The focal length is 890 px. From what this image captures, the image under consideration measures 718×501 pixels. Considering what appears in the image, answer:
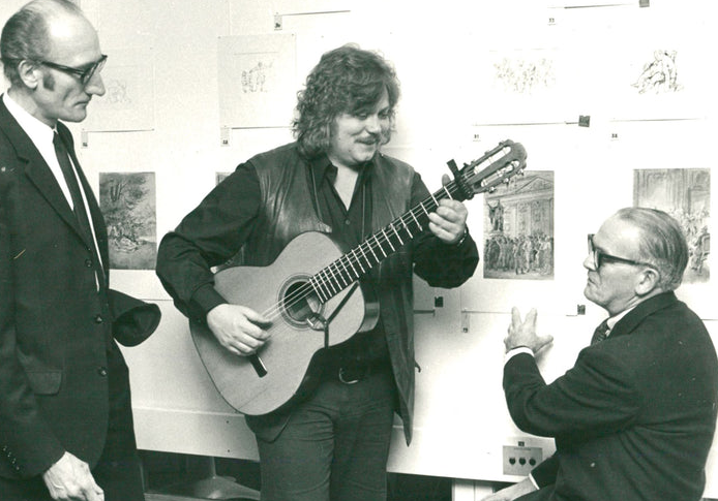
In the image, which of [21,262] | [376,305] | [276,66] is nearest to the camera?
[21,262]

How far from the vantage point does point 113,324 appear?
250cm

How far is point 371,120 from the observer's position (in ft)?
8.51

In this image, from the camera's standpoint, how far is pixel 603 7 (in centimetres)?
271

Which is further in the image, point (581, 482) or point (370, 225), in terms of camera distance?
point (370, 225)

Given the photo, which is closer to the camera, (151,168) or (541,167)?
(541,167)

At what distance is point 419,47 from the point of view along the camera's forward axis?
9.58ft

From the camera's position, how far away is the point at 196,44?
3.24 metres

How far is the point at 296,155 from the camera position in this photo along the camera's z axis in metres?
2.68

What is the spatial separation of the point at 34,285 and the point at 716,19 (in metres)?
2.03

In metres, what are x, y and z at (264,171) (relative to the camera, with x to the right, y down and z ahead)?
(-0.28, -0.23, 2.65)

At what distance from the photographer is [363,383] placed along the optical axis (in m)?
2.59

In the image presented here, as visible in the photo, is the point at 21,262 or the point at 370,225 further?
the point at 370,225

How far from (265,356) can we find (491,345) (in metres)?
0.78

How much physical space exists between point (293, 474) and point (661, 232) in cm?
121

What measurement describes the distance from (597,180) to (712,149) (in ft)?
1.10

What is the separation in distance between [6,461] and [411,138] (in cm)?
158

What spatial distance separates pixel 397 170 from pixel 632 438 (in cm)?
105

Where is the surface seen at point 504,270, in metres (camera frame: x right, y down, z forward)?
(0.47, 0.06, 2.89)

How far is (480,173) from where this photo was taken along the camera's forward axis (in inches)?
95.3

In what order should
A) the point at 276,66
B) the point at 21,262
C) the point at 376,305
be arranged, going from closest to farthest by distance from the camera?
the point at 21,262 < the point at 376,305 < the point at 276,66

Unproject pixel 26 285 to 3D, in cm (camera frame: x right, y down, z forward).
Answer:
(-82, 9, 216)

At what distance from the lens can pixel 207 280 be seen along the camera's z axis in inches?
103
